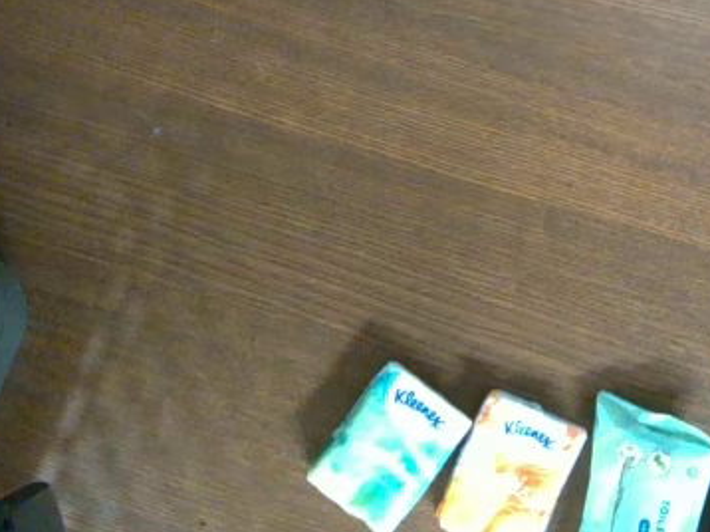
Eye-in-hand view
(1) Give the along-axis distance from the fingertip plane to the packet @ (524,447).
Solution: Close to 188 mm.
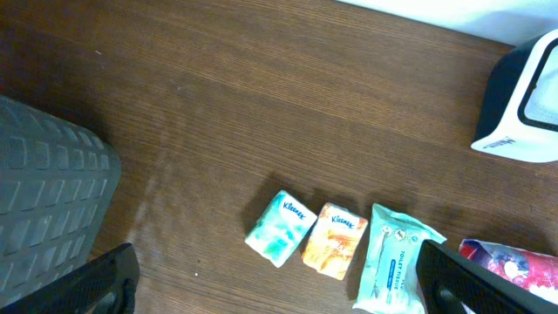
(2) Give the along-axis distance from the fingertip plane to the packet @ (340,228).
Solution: Close to 188 mm.
